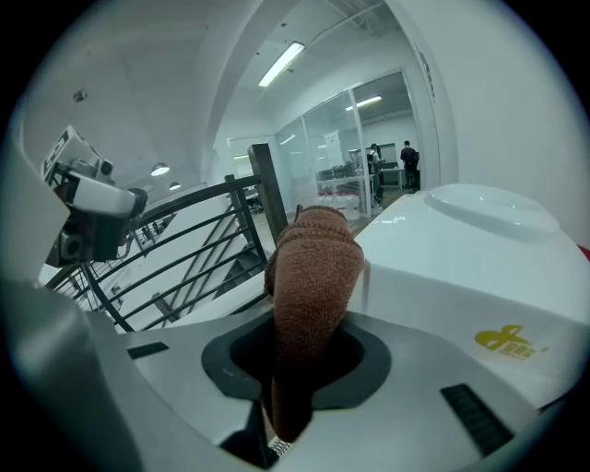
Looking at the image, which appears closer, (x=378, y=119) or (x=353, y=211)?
(x=353, y=211)

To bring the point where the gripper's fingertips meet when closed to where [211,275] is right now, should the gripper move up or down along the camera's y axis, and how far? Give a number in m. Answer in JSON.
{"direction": "down", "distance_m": 0.600}

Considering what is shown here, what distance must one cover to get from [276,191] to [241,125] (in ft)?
10.594

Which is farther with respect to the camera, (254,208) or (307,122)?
(254,208)

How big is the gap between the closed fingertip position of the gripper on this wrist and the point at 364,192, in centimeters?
275.2

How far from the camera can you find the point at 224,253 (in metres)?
2.352

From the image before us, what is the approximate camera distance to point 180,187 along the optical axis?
16.382 ft

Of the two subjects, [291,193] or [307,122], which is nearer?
[307,122]

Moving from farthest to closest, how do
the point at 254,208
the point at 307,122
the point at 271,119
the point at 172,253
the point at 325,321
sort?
the point at 254,208, the point at 271,119, the point at 307,122, the point at 172,253, the point at 325,321

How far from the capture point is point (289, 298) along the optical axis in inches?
2.75

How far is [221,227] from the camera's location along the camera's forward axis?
2.307 m

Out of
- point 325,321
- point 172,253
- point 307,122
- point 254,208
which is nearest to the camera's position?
point 325,321

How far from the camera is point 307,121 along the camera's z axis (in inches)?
99.73

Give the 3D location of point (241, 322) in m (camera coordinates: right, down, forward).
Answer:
(-0.033, 0.049, 0.071)

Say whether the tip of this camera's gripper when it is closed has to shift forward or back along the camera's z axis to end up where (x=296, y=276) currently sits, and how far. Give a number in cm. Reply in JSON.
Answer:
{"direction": "back", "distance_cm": 3.5}

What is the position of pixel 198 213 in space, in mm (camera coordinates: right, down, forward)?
(-1685, -423, 2057)

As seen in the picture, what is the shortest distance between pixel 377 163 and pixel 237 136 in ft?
11.654

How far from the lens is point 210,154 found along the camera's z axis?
9.469 ft

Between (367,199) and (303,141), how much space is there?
78.18 inches

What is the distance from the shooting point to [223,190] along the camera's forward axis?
953mm

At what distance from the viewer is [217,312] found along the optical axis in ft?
3.574

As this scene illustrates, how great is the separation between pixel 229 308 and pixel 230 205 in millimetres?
1802

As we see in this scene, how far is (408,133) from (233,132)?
16.968 ft

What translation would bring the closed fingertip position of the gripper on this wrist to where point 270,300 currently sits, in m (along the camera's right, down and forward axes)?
(-0.243, 0.517, 1.101)

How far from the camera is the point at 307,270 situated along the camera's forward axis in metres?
0.071

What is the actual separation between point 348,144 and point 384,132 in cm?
322.4

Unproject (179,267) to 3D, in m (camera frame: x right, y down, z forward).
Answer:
(-1.986, 0.496, 1.894)
